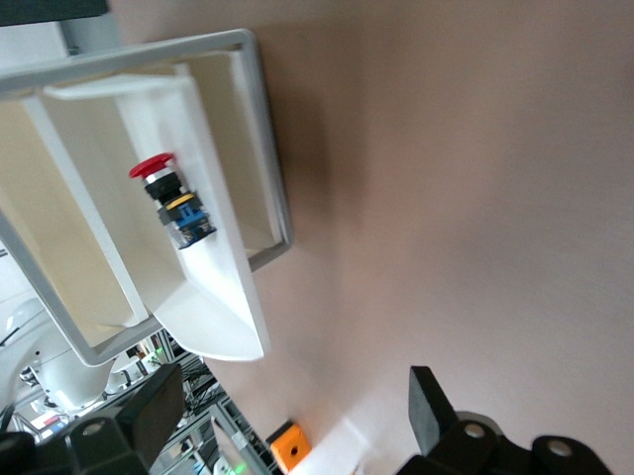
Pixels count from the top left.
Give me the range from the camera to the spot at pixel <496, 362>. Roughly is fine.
approx. 0.36 m
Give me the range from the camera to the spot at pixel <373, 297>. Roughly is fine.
approx. 0.46 m
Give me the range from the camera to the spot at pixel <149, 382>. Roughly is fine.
approx. 0.13 m
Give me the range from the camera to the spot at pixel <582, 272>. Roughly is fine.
approx. 0.26 m
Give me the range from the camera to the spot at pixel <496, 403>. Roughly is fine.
approx. 0.38 m
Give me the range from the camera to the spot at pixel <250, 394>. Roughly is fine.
approx. 1.19 m
